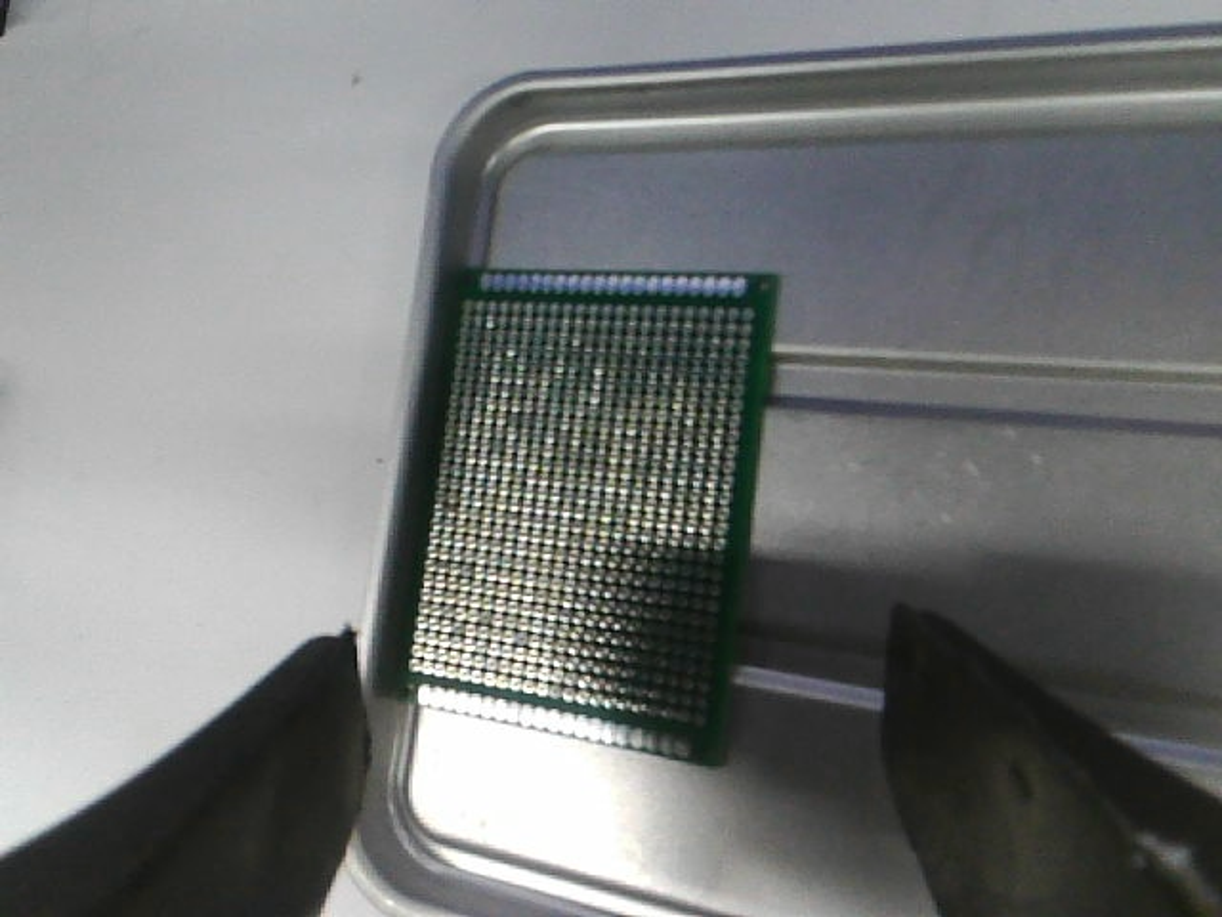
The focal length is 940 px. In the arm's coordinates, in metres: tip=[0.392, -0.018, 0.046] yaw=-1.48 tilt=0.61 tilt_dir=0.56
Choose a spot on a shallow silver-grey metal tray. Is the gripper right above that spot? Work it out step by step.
Shallow silver-grey metal tray: at (986, 224)
Where the gripper would land: (699, 673)
Gap right in the picture ≈ 0.050 m
Gap up in the picture ≈ 0.070 m
Picture right, in the arm's axes = (cos(yaw), sin(yaw)) = (cos(-1.48), sin(-1.48)) = (0.091, -0.996)
Picture up, in the arm's axes = (-sin(yaw), cos(yaw)) = (0.996, 0.091)
Move = gap right × picture right + gap up × picture up = 0.050 × (0.091, -0.996) + 0.070 × (0.996, 0.091) = (0.074, -0.043) m
New position = tip + move = (0.392, -0.018) + (0.074, -0.043) = (0.466, -0.061) m
Length of the move = √(0.074² + (-0.043)²) = 0.086 m
Lined up (within 0.02 m)? 0.086 ≥ 0.02, so no
